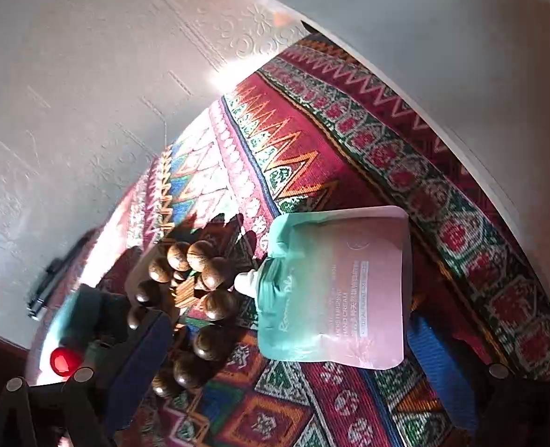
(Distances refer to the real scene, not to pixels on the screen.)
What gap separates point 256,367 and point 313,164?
119 mm

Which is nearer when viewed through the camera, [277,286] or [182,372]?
[277,286]

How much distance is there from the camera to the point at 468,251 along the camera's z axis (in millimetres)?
96

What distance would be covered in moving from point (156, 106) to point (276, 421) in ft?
1.41

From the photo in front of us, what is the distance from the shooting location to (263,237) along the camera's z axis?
0.549 ft

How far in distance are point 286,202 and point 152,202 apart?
0.19m

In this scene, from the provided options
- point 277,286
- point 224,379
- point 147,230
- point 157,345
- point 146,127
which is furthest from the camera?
point 146,127

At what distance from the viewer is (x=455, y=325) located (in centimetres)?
8.6

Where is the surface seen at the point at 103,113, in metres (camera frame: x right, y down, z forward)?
(-0.264, -0.170, 0.362)

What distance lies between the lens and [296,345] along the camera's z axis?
98mm

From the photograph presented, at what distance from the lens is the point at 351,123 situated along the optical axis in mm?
172

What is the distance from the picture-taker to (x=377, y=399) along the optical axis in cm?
8.8

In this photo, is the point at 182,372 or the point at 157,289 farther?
the point at 157,289

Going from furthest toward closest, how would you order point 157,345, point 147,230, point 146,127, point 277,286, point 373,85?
1. point 146,127
2. point 147,230
3. point 373,85
4. point 277,286
5. point 157,345

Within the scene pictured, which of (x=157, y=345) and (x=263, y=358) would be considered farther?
(x=263, y=358)

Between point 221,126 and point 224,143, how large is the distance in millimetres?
37

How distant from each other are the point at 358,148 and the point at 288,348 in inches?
4.54

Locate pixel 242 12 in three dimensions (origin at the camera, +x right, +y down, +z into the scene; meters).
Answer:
(-0.051, -0.303, 0.330)

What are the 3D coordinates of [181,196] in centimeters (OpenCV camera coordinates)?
(-8.7, -2.5, 25.7)

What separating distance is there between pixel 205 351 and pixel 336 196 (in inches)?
4.25

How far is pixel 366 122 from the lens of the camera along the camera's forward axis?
16.5cm

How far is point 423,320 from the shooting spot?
3.38 inches

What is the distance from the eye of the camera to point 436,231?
0.11m
